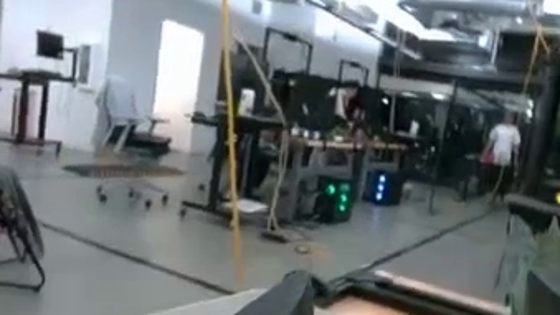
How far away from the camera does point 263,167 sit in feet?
16.972

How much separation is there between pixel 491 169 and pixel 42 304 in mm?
4626

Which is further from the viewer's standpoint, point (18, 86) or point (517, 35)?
point (18, 86)

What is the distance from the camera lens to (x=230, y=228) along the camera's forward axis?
445.8 centimetres

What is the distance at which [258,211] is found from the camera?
4.732 m

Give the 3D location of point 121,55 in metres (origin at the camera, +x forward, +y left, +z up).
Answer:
(6.039, 1.631, 1.065)

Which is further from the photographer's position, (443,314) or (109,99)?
(109,99)

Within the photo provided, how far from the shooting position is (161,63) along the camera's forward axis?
19.606ft

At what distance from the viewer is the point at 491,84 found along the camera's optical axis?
18.488 feet

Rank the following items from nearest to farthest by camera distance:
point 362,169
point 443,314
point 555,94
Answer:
point 443,314
point 555,94
point 362,169

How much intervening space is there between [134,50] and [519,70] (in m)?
4.125

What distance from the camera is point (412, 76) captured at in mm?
5871

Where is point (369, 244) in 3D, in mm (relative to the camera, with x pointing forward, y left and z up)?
(4532, -773, -756)

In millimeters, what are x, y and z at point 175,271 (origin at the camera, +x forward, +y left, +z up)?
(3295, 609, -686)

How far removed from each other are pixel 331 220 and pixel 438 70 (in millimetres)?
2087

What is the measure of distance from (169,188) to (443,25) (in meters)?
3.370

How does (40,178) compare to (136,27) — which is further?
(136,27)

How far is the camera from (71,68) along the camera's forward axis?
6091 millimetres

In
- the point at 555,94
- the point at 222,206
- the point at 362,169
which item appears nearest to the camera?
the point at 555,94

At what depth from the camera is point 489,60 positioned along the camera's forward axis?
5.656 meters

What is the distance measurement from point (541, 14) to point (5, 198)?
4915 millimetres

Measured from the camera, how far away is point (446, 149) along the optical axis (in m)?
5.802

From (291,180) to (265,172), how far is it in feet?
0.954
